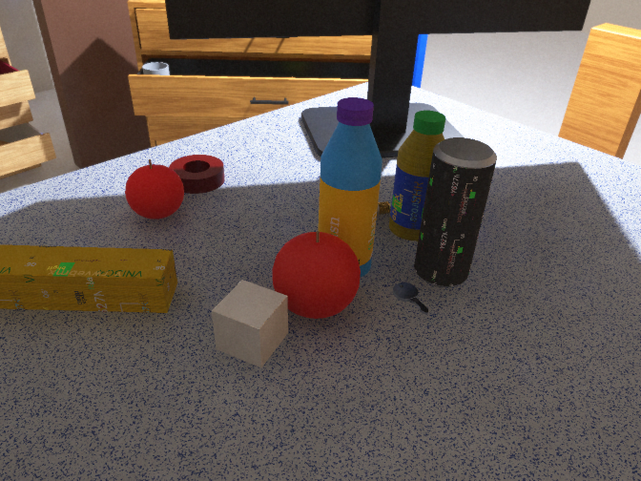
[request] In this picture, how far from the camera is the key at (409, 295)? Tell me briefly.
[reply] Looks like 49.6cm.
[request] How far off is the spot at (371, 285) from the can at (453, 210)? Tell me briefly.
[reply] 10.8cm
[request] From where the camera stands, is the bottle at (414, 174) or the box at (58, 278) closer? Answer in a sentence.
[reply] That's the box.
[request] What depth would a depth sensor at the camera report for the can at (453, 210)? Tell me briefly.
[reply] Somewhere near 45.9cm.
[request] Is the spot at (235, 10) more remote from the camera than the spot at (371, 285)?
[reply] Yes.
[request] Compute the depth of the spot at (89, 342) in camera coordinates. Tell me briefly.
[reply] About 44.1cm.
[request] What distance is the spot at (19, 303) from the camera at? Tell me briefly.
[reply] About 46.6cm.
